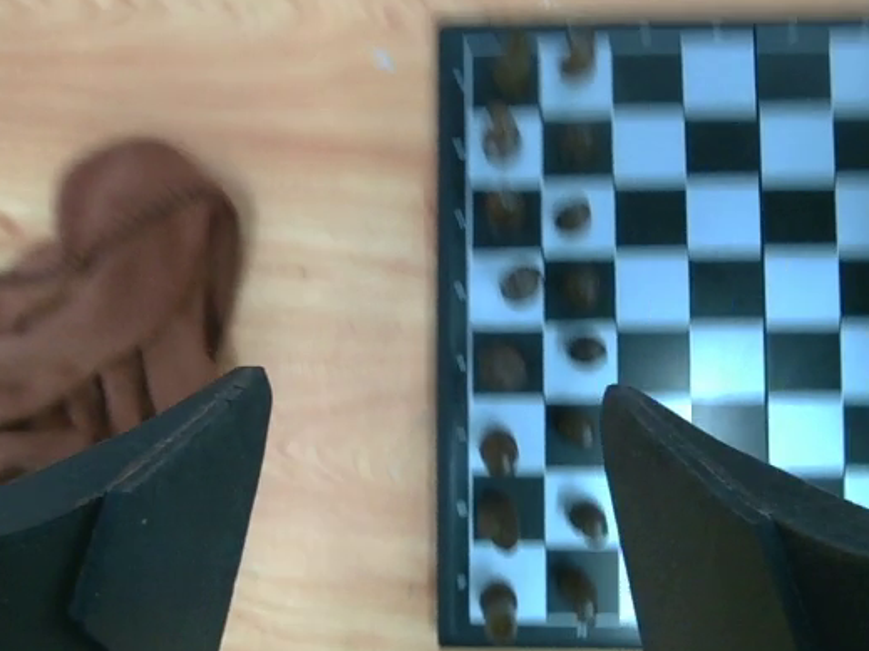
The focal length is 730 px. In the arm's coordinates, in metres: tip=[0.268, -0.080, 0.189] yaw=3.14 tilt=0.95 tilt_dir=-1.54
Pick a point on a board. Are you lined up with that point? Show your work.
Board: pixel (697, 181)
Spot straight below the gripper: (458, 378)
Gap right in the image ≈ 0.104 m
Gap up in the image ≈ 0.088 m
Image right, in the arm's axes = (cos(yaw), sin(yaw)) = (cos(3.14), sin(3.14)) = (-1.000, 0.002)
Image up, in the arm's axes = (-sin(yaw), cos(yaw)) = (-0.002, -1.000)
Move = gap right × image right + gap up × image up = 0.104 × (-1.000, 0.002) + 0.088 × (-0.002, -1.000) = (-0.104, -0.088) m
Goal = tip + move = (0.268, -0.080) + (-0.104, -0.088) = (0.164, -0.168) m
Length of the move = √((-0.104)² + (-0.088)²) = 0.136 m
Lined up (within 0.02 m)? 0.136 ≥ 0.02, so no
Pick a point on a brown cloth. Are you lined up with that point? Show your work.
Brown cloth: pixel (46, 352)
Spot straight below the gripper: (458, 378)
Gap right in the image ≈ -0.173 m
Gap up in the image ≈ 0.009 m
Image right, in the arm's axes = (cos(yaw), sin(yaw)) = (cos(3.14), sin(3.14)) = (-1.000, 0.002)
Image up, in the arm's axes = (-sin(yaw), cos(yaw)) = (-0.002, -1.000)
Move = gap right × image right + gap up × image up = -0.173 × (-1.000, 0.002) + 0.009 × (-0.002, -1.000) = (0.173, -0.009) m
Goal = tip + move = (0.268, -0.080) + (0.173, -0.009) = (0.441, -0.089) m
Length of the move = √(0.173² + (-0.009)²) = 0.173 m
Lined up (within 0.02 m)? 0.173 ≥ 0.02, so no
